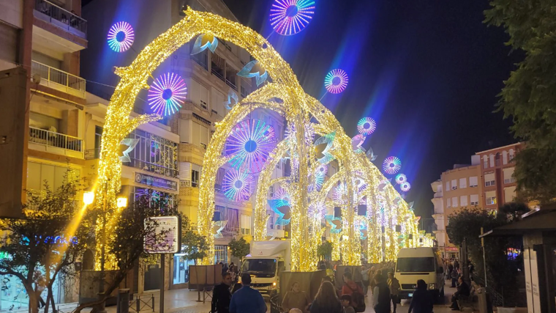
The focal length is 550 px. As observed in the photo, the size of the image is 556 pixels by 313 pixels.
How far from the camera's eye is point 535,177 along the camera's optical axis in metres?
13.6

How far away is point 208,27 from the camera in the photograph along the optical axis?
21578 millimetres

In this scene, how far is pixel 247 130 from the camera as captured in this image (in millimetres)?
34875

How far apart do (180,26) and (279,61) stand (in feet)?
13.4

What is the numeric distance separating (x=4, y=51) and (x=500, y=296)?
2341cm

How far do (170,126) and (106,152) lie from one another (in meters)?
23.6

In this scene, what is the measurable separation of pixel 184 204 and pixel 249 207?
16.6 meters

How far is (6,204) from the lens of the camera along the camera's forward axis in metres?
2.82

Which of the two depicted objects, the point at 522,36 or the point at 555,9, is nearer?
the point at 555,9

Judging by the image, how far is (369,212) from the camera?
3744cm

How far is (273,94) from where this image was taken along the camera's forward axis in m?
28.2

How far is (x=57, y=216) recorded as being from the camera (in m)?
12.5

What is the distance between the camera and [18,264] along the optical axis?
11609 mm

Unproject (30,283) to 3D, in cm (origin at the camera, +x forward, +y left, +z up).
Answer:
(1106, 500, -256)

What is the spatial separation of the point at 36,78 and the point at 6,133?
14.4 m

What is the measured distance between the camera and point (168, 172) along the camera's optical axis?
39844mm

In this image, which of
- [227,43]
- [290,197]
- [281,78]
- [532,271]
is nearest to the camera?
[532,271]

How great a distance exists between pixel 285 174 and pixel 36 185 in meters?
48.8

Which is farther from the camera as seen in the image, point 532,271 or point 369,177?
point 369,177

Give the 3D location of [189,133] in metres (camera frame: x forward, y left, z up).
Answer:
(43.22, 6.95, 1.79)

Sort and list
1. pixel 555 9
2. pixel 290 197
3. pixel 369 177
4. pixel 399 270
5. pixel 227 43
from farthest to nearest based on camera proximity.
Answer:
1. pixel 227 43
2. pixel 290 197
3. pixel 369 177
4. pixel 399 270
5. pixel 555 9

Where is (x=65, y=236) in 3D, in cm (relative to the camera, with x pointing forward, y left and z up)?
(1273, 494, -185)

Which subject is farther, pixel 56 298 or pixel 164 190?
pixel 164 190
